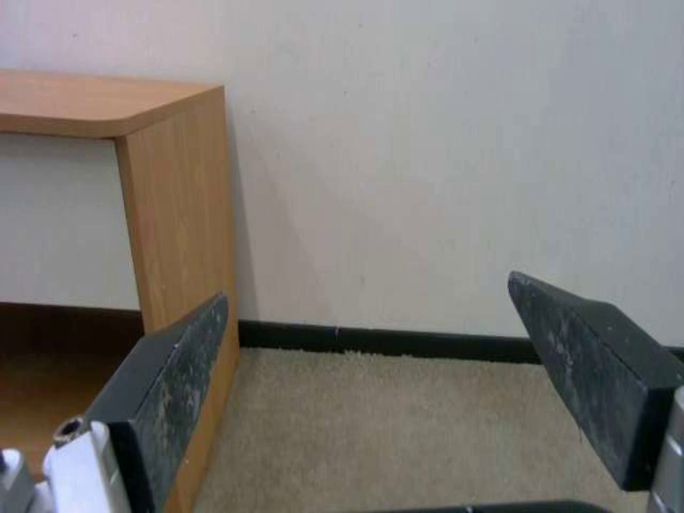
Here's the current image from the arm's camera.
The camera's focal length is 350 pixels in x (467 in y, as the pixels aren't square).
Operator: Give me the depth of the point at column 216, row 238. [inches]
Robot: 23.9 inches
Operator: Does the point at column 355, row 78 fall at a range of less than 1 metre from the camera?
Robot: yes
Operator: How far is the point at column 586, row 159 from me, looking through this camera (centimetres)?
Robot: 68.3 centimetres
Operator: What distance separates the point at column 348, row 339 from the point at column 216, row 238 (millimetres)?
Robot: 366 millimetres
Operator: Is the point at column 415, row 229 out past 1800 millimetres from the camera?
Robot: no
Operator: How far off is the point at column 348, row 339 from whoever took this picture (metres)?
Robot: 0.833 metres
